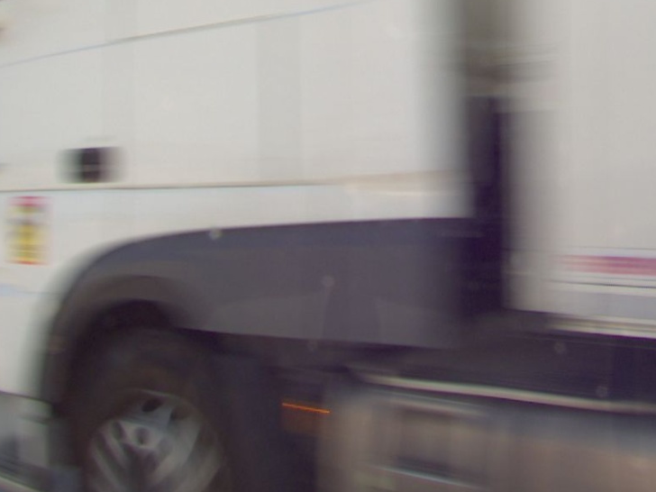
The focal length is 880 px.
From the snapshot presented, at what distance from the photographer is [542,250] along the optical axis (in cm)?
208

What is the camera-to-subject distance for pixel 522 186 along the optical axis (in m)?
2.19

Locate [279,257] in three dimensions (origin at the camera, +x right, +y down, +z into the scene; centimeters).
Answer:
(-14, 3, 273)

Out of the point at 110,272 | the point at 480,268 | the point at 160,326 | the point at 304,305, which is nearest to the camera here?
the point at 480,268

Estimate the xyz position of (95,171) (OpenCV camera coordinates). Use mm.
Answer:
(-785, -253, 3241)

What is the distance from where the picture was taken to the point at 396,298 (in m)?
2.38

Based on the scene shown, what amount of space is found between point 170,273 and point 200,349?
272 mm

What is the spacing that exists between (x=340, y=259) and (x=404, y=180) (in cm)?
30

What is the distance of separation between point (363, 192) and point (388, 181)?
106mm

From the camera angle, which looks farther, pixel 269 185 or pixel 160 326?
pixel 160 326

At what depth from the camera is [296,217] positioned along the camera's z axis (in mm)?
2677

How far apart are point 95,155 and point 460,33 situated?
1.51 meters

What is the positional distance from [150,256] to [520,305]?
144cm

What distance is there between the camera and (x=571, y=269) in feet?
6.67

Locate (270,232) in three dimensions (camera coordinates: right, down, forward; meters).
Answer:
(-0.17, -0.04, 2.76)

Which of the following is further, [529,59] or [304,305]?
[304,305]

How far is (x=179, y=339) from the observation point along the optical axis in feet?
9.95

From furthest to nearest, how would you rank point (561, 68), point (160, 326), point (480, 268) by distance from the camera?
1. point (160, 326)
2. point (480, 268)
3. point (561, 68)

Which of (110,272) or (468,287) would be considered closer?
(468,287)

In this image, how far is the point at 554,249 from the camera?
2.07 m

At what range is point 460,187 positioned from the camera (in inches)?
90.8

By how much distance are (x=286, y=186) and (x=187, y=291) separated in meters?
0.55

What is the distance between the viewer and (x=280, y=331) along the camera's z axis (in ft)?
8.95
